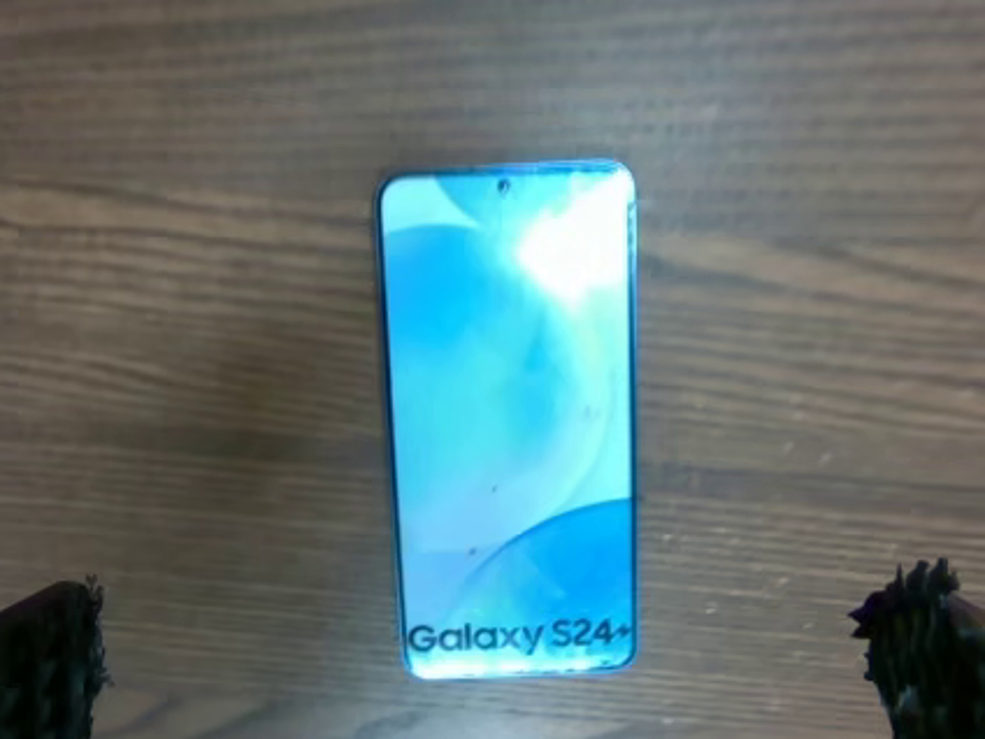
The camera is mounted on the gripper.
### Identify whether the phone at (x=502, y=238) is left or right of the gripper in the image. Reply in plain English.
Right, as far as I can tell.

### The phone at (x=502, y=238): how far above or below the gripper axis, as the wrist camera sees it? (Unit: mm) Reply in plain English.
Looks like 6 mm up.

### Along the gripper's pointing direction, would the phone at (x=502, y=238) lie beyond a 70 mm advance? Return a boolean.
True

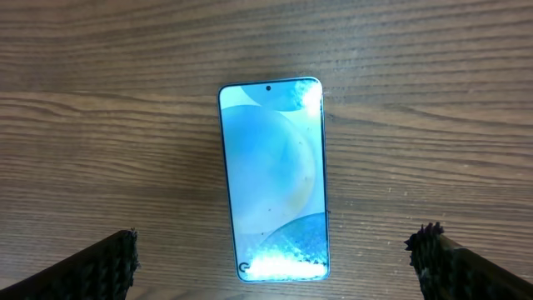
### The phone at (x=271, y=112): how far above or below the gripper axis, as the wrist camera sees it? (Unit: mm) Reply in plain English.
Looks like 11 mm up.

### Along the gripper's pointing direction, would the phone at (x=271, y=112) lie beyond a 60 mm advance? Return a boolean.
True

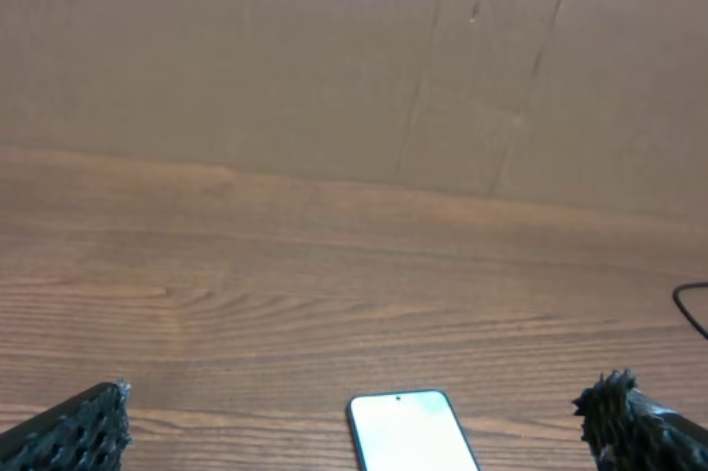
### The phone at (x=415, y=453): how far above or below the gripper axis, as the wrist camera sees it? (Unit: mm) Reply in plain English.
Looks like 176 mm down.

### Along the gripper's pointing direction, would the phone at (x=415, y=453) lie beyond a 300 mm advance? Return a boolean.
False

